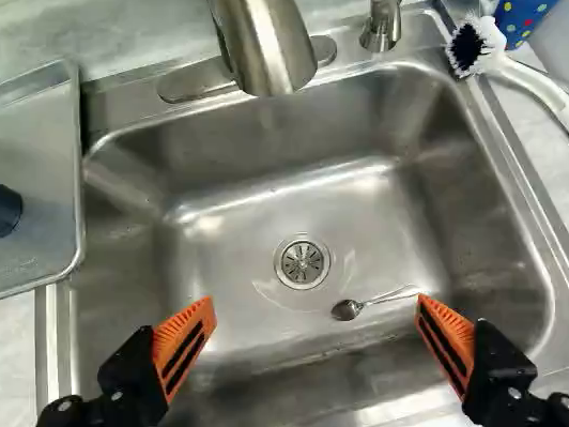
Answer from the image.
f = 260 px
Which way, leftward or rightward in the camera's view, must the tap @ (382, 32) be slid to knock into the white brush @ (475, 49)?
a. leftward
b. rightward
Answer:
b. rightward
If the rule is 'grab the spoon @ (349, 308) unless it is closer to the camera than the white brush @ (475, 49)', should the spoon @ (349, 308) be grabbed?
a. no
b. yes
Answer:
b. yes
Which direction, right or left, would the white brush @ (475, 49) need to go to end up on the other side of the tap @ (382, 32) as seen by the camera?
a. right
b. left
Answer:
b. left
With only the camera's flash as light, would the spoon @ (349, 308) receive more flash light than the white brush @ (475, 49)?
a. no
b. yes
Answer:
a. no
